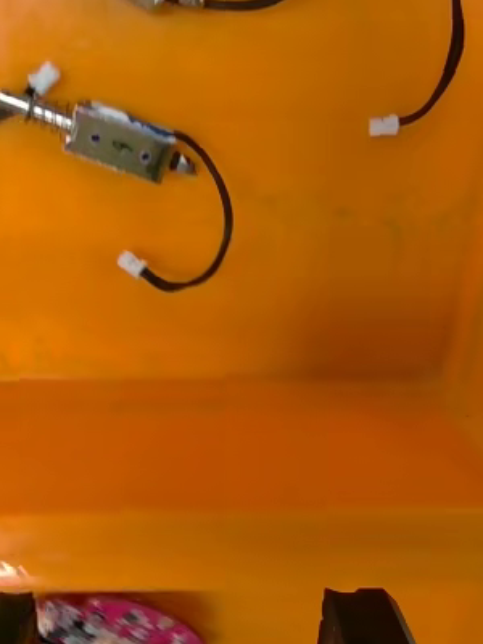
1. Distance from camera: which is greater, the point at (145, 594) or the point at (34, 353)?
The point at (145, 594)
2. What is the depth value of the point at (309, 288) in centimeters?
About 22.3 centimetres
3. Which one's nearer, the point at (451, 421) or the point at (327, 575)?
The point at (327, 575)
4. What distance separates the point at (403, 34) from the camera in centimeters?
About 18.9 centimetres
